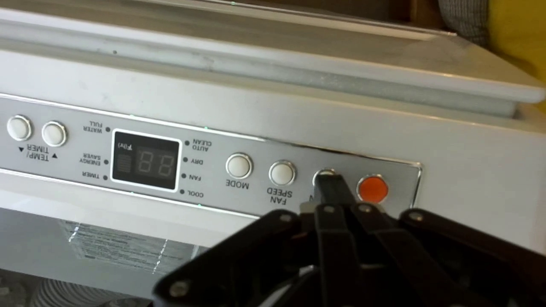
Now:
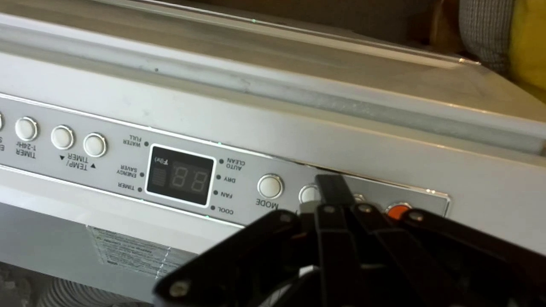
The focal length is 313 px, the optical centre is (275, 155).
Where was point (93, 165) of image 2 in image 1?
[54, 155]
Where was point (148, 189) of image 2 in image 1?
[114, 177]
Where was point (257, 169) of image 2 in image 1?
[224, 149]
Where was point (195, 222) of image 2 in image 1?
[166, 208]
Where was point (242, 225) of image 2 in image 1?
[213, 208]
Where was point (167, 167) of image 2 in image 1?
[131, 152]
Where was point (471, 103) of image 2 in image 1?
[440, 69]
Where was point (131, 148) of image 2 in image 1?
[92, 135]
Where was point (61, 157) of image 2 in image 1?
[20, 148]
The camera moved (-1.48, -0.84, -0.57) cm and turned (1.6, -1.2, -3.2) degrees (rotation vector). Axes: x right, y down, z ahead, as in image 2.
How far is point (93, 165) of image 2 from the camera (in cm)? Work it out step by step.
Match in image 1: (54, 155)
Lens distortion: small
Corrected for the turn = (54, 155) rotated by (-1.6, 1.2, 3.2) degrees = (64, 152)
Shift in x = 64 - 93 = -29 px
Pixels from centre = 64 - 275 = -211 px
Depth = (focal length * move right - pixels from centre * move ahead) / shift = (313 * (-1.48) - (-211) * (-0.57)) / (-29) = (-463.24 - 120.27) / (-29) = -583.51 / (-29) = 20.1 cm
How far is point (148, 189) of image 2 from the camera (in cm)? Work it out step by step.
Match in image 1: (114, 177)
Lens distortion: small
Corrected for the turn = (114, 177) rotated by (-1.6, 1.2, 3.2) degrees = (121, 177)
Shift in x = 121 - 148 = -27 px
Pixels from centre = 121 - 275 = -154 px
Depth = (focal length * move right - pixels from centre * move ahead) / shift = (313 * (-1.48) - (-154) * (-0.57)) / (-27) = (-463.24 - 87.78) / (-27) = -551.02 / (-27) = 20.4 cm
